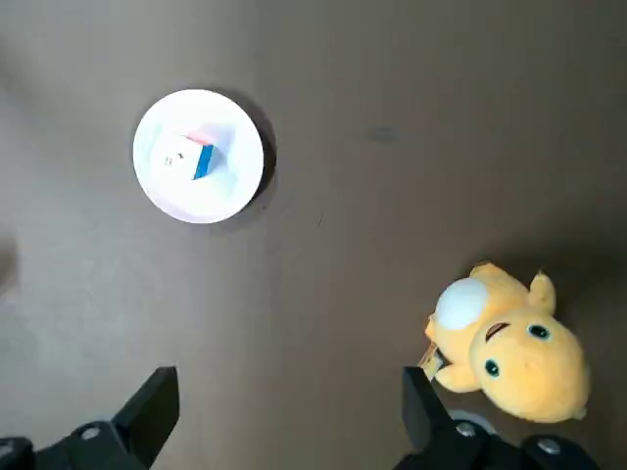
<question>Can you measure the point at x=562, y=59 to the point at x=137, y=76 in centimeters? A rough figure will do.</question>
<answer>59</answer>
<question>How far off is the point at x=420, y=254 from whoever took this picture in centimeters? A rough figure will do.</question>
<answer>57</answer>
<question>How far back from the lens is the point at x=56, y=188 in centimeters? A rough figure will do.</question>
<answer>56</answer>
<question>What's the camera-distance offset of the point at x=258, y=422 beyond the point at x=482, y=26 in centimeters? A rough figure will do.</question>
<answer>12</answer>
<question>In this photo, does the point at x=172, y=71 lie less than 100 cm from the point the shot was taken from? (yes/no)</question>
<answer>Yes</answer>
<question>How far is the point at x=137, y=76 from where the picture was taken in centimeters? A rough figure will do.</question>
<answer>53</answer>
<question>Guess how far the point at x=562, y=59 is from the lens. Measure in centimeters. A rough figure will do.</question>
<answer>51</answer>
